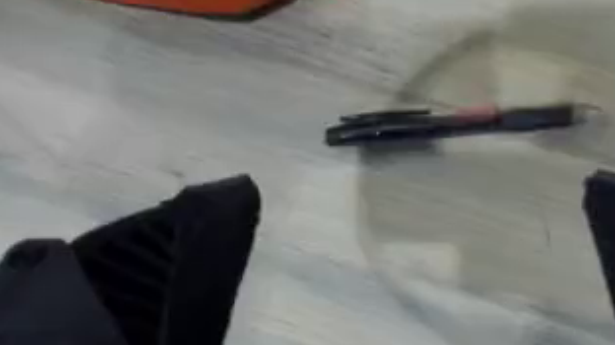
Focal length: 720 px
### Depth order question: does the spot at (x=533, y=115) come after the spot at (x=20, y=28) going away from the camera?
no

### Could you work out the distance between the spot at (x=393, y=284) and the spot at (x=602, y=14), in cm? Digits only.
17.9

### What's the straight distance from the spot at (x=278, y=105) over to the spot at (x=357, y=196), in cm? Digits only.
6.4

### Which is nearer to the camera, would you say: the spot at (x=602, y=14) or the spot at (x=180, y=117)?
spot at (x=602, y=14)

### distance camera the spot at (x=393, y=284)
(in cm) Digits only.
39.1

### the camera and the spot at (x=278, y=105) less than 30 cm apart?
no

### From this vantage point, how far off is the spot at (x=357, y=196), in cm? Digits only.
38.8

